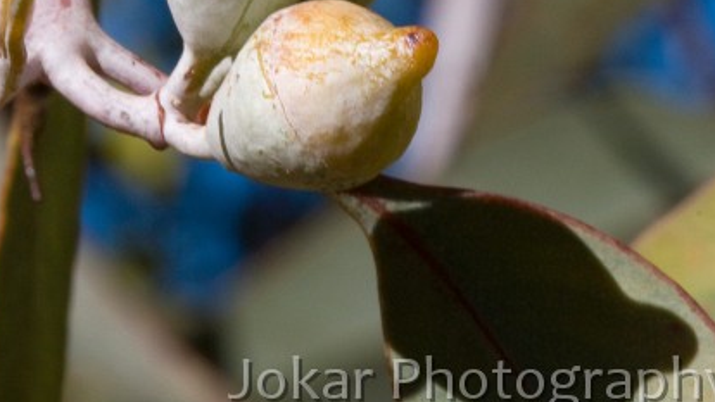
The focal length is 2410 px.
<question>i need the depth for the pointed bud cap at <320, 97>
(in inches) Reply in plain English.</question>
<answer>The z-distance from the camera to the pointed bud cap at <320, 97> is 5.9 in.</answer>
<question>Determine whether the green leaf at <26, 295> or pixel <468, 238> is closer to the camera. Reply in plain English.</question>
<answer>Of pixel <468, 238> and the green leaf at <26, 295>, the one nearer the lens is pixel <468, 238>.</answer>
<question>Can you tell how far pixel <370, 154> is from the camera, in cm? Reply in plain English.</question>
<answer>Pixel <370, 154> is at a depth of 15.2 cm.</answer>
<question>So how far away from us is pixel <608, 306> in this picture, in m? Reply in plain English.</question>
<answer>The z-distance from the camera to pixel <608, 306> is 0.172 m.</answer>
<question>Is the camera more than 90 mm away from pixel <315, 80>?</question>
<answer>Yes.</answer>
